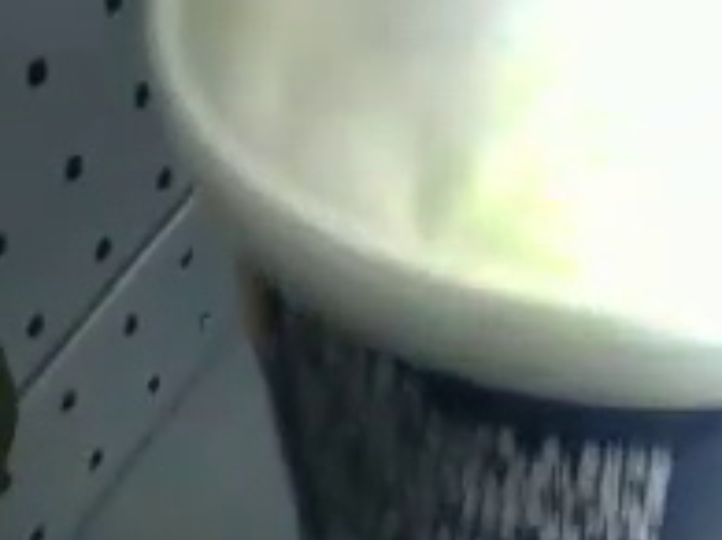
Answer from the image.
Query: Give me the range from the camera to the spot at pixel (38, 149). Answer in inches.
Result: 10.7 in
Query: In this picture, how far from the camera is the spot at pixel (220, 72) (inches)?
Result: 3.2 in
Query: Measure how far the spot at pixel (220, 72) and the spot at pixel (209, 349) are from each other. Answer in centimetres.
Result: 26.7 cm
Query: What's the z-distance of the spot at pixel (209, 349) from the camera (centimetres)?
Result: 34.4 cm
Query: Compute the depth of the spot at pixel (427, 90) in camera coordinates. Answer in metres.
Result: 0.078 m
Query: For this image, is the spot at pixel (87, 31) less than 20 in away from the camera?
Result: Yes
